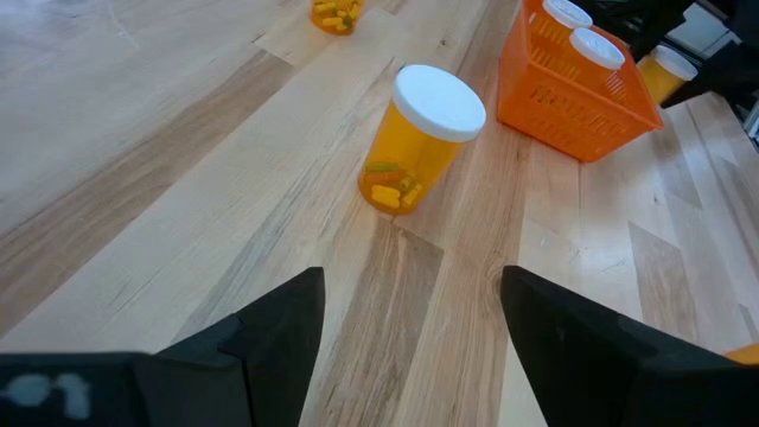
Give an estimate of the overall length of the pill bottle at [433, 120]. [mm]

76 mm

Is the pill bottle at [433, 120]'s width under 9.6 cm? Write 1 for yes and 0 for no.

1

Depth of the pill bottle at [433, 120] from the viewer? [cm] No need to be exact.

16 cm

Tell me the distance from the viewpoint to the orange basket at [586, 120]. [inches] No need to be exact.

11 in

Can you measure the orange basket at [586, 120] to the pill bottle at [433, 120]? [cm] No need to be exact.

18 cm

